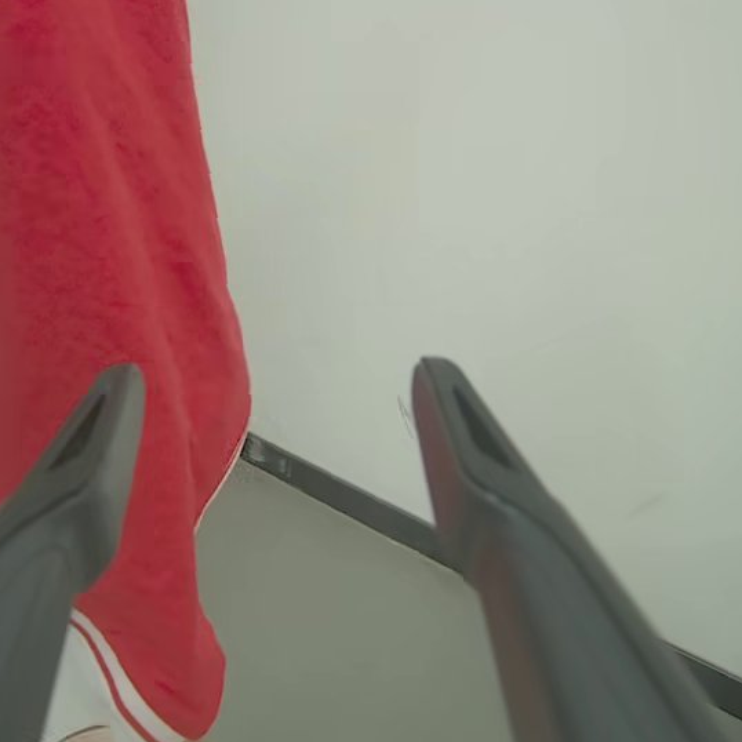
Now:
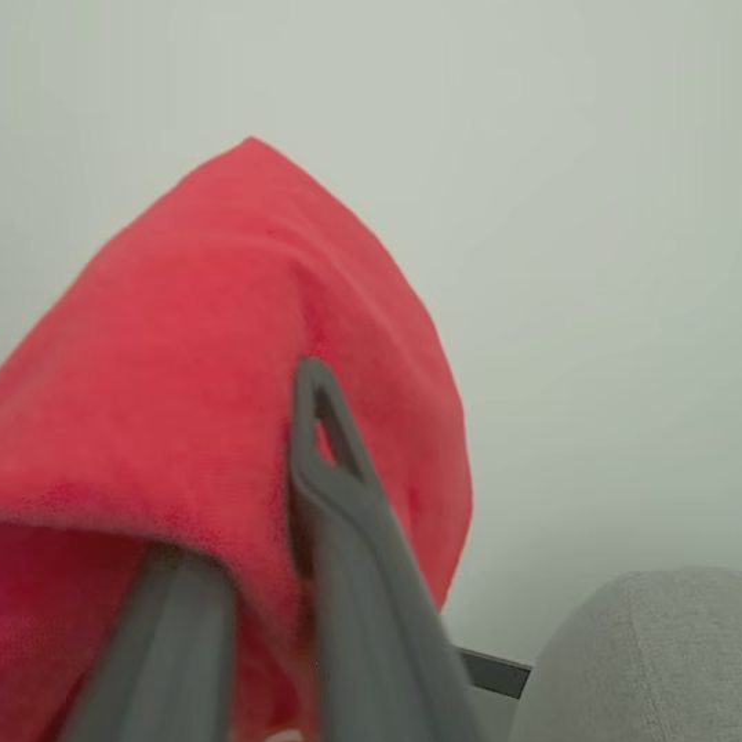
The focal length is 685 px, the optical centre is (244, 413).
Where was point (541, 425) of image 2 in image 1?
out of view
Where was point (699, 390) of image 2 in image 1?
out of view
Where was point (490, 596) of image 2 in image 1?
out of view
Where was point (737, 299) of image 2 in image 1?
out of view
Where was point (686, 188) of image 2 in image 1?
out of view
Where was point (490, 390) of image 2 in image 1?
out of view
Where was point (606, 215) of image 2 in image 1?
out of view
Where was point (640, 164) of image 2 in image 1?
out of view
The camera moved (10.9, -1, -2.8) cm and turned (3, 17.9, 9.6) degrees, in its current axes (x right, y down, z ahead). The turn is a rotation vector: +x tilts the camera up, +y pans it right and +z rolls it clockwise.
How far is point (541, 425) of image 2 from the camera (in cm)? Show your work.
Match in image 1: out of view, so can't triangulate
Depth ≈ 68.2 cm
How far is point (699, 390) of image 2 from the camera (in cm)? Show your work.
Match in image 1: out of view, so can't triangulate
Depth ≈ 62.0 cm
